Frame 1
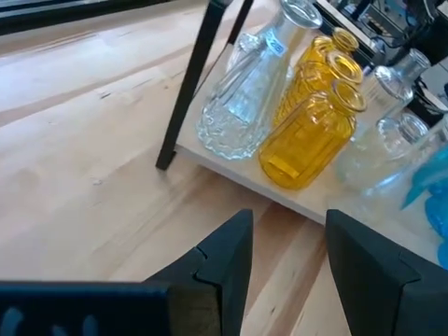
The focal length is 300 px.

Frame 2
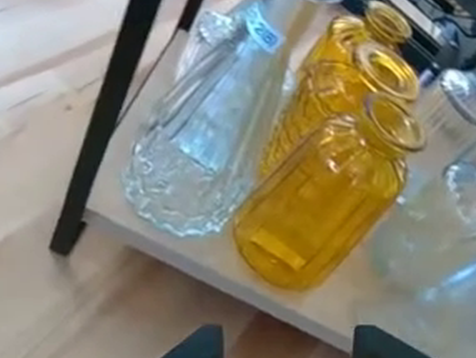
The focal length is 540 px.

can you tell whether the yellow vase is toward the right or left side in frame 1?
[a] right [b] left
a
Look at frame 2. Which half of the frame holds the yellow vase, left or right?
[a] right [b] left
a
